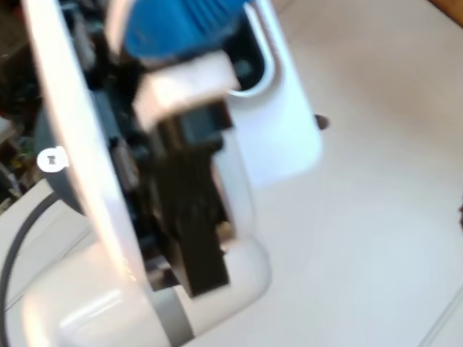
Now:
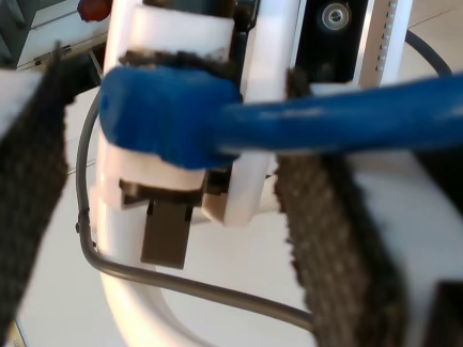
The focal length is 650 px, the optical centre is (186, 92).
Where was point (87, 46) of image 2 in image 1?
out of view
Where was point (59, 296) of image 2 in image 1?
out of view
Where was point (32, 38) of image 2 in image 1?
out of view
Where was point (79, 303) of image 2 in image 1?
out of view
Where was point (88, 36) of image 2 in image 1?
out of view
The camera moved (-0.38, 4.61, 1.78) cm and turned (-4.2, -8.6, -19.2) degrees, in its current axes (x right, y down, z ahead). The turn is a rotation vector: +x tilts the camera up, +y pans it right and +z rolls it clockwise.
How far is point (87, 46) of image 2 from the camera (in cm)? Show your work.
In image 1: out of view, so can't triangulate
Depth ≈ 356.2 cm
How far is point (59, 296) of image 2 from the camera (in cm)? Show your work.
In image 1: out of view, so can't triangulate
Depth ≈ 110.5 cm
